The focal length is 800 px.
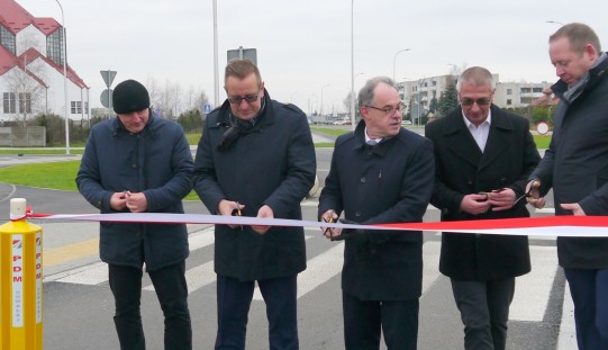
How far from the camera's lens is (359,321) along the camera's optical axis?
449 centimetres

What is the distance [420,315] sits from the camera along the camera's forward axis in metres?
7.06

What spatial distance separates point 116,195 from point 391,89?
1.81 metres

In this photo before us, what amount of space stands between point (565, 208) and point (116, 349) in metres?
3.54

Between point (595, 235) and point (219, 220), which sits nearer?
point (595, 235)

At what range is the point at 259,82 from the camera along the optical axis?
4.56 metres

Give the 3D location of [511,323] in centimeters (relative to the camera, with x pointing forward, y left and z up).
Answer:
(672, -173, -124)

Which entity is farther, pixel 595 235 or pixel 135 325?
pixel 135 325

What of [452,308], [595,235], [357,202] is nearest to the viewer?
[595,235]

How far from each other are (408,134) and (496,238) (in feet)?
2.47

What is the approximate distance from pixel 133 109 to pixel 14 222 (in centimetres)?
98

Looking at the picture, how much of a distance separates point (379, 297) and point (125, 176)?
1822 mm

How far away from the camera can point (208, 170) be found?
483 centimetres

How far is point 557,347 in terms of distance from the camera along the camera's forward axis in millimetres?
5638

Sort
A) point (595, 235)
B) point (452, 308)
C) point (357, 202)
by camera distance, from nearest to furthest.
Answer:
point (595, 235), point (357, 202), point (452, 308)

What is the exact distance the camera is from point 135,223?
16.3 ft

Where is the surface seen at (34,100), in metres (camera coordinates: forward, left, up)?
(67.58, 23.25, 6.40)

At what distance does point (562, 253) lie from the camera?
4.11 metres

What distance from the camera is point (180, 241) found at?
16.6 ft

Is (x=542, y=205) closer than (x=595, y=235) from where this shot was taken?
No

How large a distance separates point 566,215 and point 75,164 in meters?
28.9

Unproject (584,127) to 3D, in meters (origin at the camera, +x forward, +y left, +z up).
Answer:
(4.01, -1.39, 0.23)

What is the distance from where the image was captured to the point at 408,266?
432 cm
